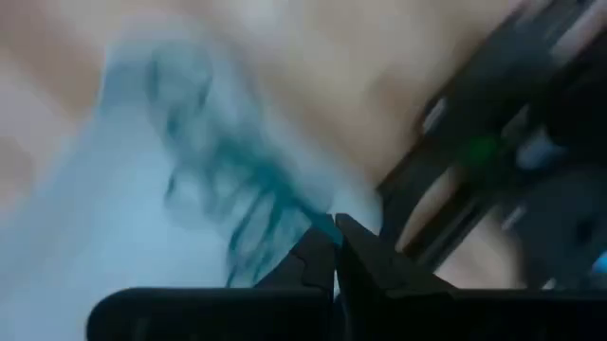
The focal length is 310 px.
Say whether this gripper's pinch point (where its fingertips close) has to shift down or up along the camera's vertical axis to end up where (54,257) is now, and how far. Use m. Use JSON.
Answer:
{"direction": "down", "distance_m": 0.034}

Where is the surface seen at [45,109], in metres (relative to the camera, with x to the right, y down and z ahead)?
(-0.151, -0.037, 0.177)

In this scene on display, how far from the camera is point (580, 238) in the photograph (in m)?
0.254

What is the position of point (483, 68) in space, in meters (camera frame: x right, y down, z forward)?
(0.124, -0.072, 0.213)

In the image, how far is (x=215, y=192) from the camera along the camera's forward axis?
20.4 centimetres

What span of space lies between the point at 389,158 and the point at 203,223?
14.1 centimetres

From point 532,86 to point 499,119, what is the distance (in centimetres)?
3.1

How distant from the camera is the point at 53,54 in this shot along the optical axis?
0.574 ft

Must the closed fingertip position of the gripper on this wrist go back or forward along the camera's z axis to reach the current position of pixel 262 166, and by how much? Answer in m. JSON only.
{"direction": "forward", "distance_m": 0.101}

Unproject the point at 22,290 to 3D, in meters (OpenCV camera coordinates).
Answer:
(-0.171, 0.071, 0.185)

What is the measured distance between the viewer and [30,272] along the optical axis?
18.5 cm

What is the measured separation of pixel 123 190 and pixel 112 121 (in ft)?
0.141

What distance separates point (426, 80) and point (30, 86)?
0.256 meters

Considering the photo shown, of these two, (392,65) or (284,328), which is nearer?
(284,328)

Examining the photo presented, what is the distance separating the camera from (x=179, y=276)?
0.672 ft

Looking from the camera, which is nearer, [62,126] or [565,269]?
[62,126]

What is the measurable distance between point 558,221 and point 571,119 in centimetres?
12.0

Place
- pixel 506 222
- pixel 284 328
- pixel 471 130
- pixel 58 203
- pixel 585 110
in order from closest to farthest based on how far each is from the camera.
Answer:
pixel 284 328 → pixel 585 110 → pixel 58 203 → pixel 471 130 → pixel 506 222

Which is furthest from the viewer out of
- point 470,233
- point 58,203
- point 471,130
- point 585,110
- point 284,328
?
point 470,233

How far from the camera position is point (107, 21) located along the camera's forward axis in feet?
0.588

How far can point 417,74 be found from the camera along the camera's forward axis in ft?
0.755

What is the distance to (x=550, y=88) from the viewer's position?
173 millimetres

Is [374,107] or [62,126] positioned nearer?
[62,126]

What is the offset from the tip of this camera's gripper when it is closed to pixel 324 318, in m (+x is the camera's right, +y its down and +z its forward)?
(-0.008, -0.001, -0.072)

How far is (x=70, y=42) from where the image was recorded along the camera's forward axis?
0.176 m

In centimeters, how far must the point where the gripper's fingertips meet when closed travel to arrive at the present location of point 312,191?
11.1

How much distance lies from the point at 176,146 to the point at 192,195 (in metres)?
0.033
